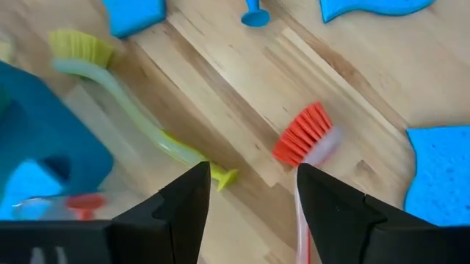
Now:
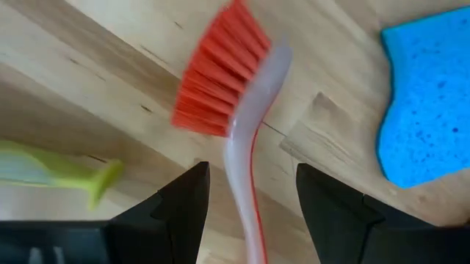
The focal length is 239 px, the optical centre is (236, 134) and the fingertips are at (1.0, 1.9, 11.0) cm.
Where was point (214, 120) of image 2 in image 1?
[295, 158]
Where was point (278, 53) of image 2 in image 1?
[336, 130]
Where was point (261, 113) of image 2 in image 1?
[321, 160]
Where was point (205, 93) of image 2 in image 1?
[294, 143]
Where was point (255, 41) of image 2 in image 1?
[323, 122]
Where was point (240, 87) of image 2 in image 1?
[312, 144]
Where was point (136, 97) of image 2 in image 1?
[254, 140]
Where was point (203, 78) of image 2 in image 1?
[293, 135]
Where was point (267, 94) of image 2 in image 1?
[326, 150]
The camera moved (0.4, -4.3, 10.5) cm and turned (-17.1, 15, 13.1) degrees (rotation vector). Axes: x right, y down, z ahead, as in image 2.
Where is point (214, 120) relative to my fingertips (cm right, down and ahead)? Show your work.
Match in image 1: (295, 158)
Lens distortion: small
Corrected for the turn = (295, 158) rotated by (17.1, -15, -13.1) degrees = (228, 80)
Shift in y = 80 - 120 = -40 px
Pixels from centre = 80 - 134 = -54 px
Depth = (focal length * move down - pixels from centre * move ahead) / shift = (239 * (-4.3) - (-54) * 10.5) / (-40) = (-1027.7 - (-567)) / (-40) = -460.7 / (-40) = 11.5 cm
Right of the camera = (x - centre x) * depth / focal length = (214 - 236) * 11.5 / 239 = -1.1 cm
Down from the camera = (y - centre y) * depth / focal length = (120 - 134) * 11.5 / 239 = -0.7 cm
From the fingertips = (right, down, depth) - fingertips = (-1.1, -0.7, 11.5) - (1.0, 1.9, 11.0) = (-2.1, -2.6, 0.5) cm
Is that point where the fingertips would close? no
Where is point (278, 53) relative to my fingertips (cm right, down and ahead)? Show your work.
Match in image 1: (336, 130)
Lens distortion: small, but there's too little parallax to triangulate reliably
Depth by eye ~ 11.3 cm
Right of the camera = (x - centre x) * depth / focal length = (278 - 236) * 11.3 / 239 = 2.0 cm
Down from the camera = (y - centre y) * depth / focal length = (53 - 134) * 11.3 / 239 = -3.8 cm
From the fingertips = (right, down, depth) - fingertips = (2.0, -3.8, 11.3) - (1.0, 1.9, 11.0) = (1.0, -5.7, 0.3) cm
Is that point where the fingertips would close? no
